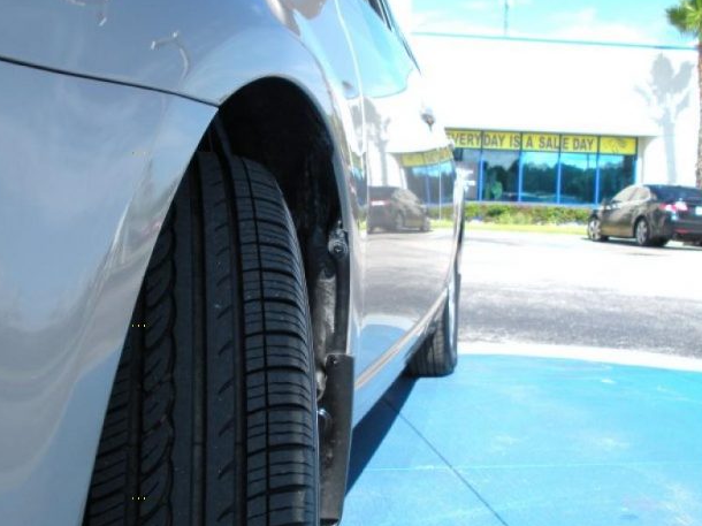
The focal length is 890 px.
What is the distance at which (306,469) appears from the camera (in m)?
1.45

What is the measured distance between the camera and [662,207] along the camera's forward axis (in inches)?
725

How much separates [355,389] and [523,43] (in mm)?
28957

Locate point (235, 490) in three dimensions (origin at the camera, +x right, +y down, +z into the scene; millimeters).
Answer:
(-174, 343, 1343)

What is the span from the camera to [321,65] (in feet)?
5.85

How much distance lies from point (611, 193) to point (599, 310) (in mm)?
25292

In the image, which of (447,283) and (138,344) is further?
(447,283)

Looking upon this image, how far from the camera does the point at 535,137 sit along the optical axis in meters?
31.1

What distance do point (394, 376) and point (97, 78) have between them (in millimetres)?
2078

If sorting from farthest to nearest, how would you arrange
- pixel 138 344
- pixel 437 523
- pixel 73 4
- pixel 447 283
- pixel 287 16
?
pixel 447 283, pixel 437 523, pixel 287 16, pixel 138 344, pixel 73 4

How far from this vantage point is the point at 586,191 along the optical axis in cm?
3197

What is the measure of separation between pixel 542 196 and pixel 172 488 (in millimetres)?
31515

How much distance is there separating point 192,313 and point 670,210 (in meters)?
18.2

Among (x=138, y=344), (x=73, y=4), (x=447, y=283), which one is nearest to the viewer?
(x=73, y=4)

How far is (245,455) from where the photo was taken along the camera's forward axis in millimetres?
1370

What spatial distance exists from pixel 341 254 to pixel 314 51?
440 millimetres

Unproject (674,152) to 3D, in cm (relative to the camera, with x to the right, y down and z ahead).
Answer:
(1135, -387, 3108)

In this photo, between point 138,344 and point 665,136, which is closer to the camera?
point 138,344

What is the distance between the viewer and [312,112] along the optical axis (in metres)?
1.74

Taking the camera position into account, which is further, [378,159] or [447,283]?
[447,283]

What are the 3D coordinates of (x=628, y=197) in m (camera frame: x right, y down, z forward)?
(6.37, -1.50, 20.33)

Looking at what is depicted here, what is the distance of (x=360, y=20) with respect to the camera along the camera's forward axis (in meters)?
2.45

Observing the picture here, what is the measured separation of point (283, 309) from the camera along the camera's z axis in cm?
147
